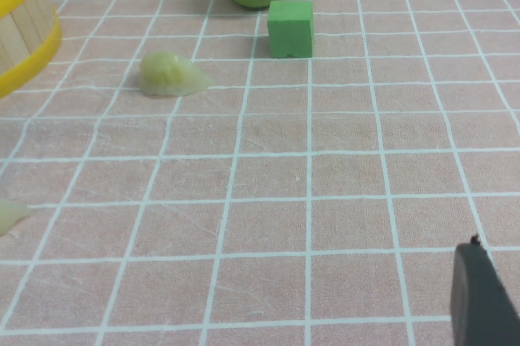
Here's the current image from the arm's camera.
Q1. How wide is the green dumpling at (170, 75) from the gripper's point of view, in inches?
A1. 1.3

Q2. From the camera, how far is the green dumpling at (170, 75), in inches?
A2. 14.6

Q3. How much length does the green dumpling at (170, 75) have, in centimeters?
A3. 5.1

